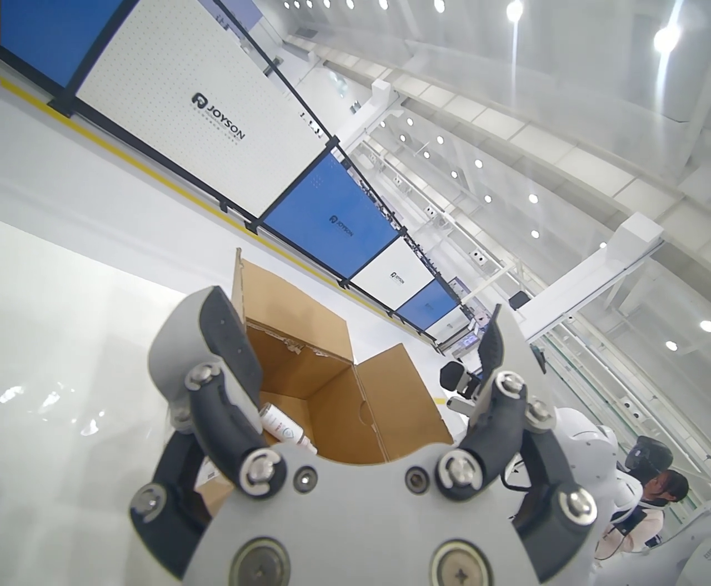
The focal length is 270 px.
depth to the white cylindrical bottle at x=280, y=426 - 0.48 m.
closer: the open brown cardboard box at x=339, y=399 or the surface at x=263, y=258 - The open brown cardboard box at x=339, y=399.
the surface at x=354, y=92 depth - 6.16 m.
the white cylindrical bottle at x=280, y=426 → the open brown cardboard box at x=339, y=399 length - 0.14 m.
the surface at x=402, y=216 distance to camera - 6.37 m.
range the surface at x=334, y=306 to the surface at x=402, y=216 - 4.15 m.
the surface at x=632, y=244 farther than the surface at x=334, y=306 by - 0.97 m.
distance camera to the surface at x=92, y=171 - 1.40 m.
